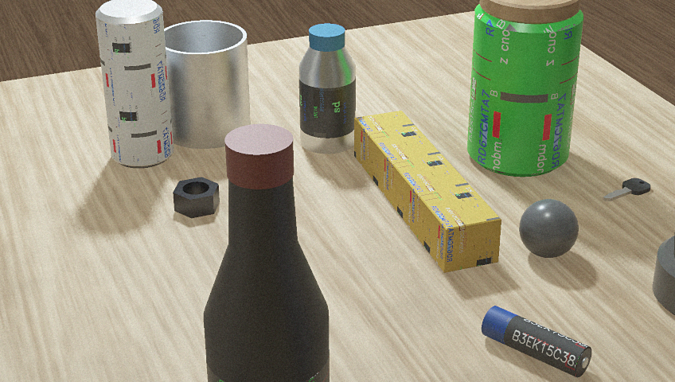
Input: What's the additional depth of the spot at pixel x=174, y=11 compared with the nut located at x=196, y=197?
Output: 106.1 inches
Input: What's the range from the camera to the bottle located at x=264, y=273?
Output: 20.7 inches
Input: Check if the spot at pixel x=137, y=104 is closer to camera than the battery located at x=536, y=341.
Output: No
